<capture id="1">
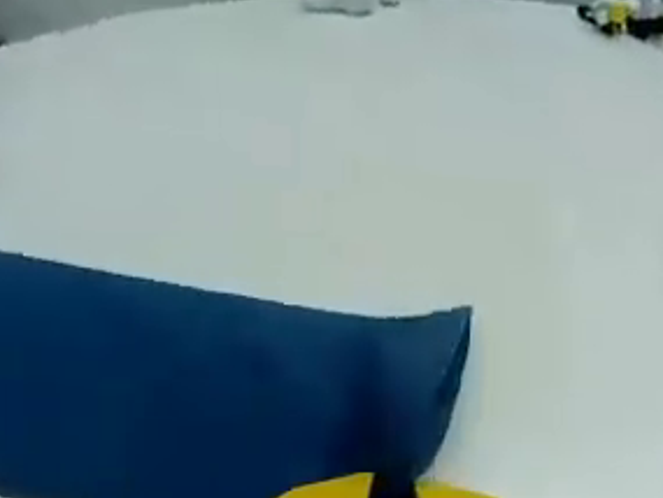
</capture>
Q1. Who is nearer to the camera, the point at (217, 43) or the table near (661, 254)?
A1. table near (661, 254)

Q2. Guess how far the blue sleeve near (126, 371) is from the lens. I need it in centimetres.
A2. 16.5

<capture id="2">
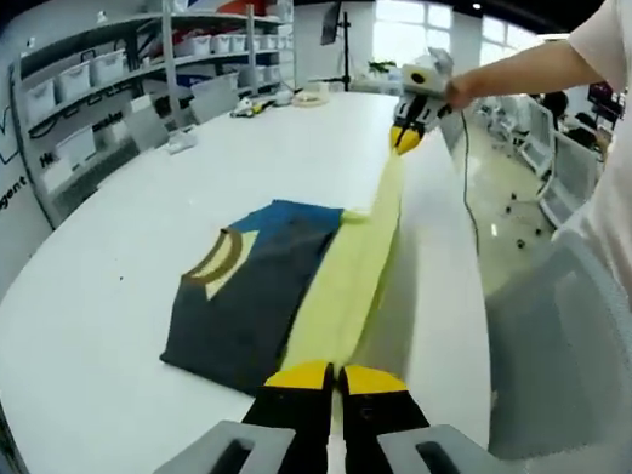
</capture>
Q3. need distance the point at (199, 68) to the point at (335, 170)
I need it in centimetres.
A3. 351.0

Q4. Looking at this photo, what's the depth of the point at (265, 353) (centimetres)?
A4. 26.7

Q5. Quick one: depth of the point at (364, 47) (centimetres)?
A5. 444.6

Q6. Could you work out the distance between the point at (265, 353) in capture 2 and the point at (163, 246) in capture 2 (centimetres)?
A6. 30.7

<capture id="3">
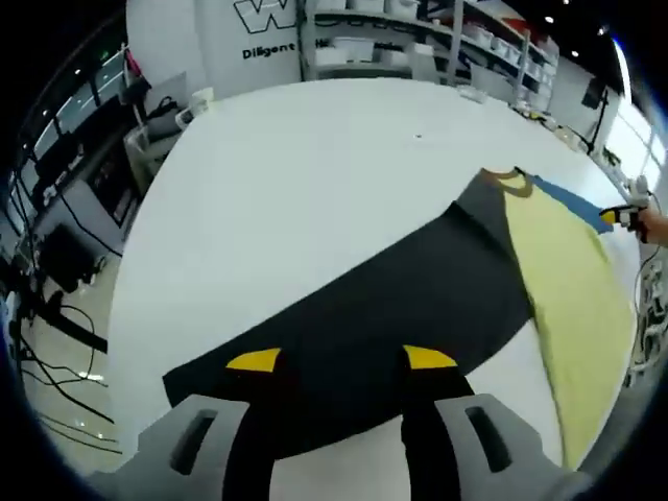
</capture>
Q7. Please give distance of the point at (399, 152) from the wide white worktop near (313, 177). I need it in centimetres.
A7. 13.9

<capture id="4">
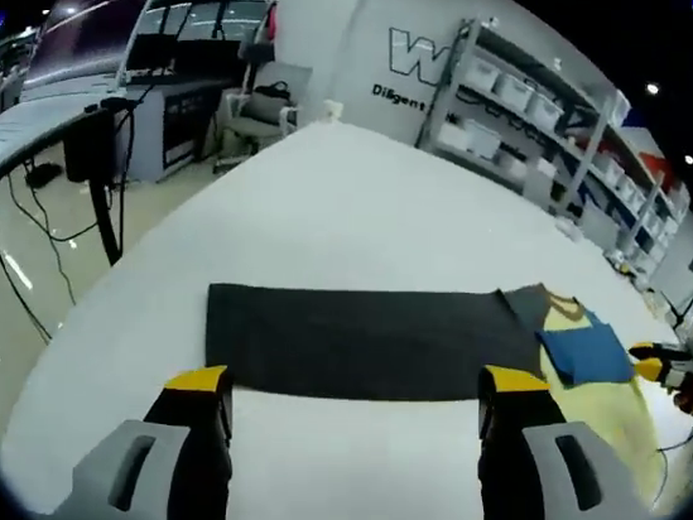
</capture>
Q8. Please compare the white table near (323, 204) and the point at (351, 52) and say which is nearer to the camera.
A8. white table near (323, 204)

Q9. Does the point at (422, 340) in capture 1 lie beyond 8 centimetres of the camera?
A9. yes

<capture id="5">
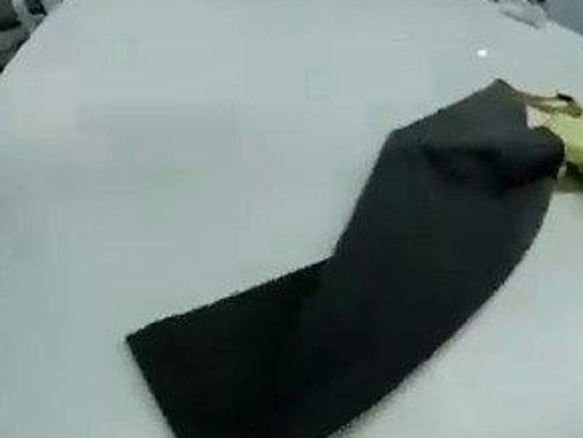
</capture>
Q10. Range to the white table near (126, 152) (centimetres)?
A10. 25.7

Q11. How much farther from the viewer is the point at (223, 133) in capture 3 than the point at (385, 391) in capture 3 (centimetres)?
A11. 26.0

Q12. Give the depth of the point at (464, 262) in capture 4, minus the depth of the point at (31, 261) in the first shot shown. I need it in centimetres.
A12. 13.3

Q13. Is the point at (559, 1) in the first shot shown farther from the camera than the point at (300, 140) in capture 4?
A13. yes

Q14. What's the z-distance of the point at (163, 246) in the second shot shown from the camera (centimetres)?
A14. 43.0

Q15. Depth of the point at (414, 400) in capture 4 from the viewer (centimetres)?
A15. 17.2

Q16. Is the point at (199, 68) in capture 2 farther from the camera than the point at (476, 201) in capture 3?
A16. yes

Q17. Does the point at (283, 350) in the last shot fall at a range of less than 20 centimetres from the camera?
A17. yes

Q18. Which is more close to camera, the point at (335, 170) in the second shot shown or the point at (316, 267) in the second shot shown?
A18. point at (316, 267) in the second shot shown

